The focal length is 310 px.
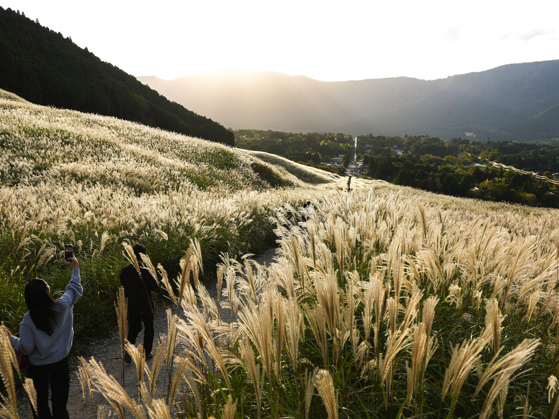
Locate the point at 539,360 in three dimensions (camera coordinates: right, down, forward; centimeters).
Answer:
(235, 137, 273)

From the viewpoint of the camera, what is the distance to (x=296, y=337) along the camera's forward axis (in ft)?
6.07

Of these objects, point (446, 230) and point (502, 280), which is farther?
point (446, 230)

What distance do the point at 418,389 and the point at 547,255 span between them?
3.18 meters

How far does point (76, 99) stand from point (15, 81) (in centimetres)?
873

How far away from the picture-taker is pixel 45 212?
6.95 metres

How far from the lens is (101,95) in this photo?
6196 centimetres

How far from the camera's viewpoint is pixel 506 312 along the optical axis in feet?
10.4

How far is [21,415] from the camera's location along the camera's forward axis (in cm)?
383

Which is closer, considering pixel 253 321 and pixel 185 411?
pixel 253 321

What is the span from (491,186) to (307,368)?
81.3 meters

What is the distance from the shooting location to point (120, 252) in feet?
22.0

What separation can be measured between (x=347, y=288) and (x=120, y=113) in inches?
2782

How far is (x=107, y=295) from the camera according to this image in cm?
590

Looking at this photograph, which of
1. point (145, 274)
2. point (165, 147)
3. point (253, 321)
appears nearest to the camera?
point (253, 321)

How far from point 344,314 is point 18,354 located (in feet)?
11.3

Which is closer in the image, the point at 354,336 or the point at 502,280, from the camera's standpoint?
the point at 354,336

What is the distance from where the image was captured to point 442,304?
3320 mm

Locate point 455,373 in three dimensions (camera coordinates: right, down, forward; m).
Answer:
(0.86, 0.80, 1.48)

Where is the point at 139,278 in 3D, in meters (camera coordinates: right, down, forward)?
(-2.28, 1.13, 5.05)

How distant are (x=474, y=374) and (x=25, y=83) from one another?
6948 cm

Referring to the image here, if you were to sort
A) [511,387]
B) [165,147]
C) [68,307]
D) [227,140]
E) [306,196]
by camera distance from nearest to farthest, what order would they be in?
[511,387]
[68,307]
[306,196]
[165,147]
[227,140]

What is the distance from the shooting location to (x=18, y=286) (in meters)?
4.90
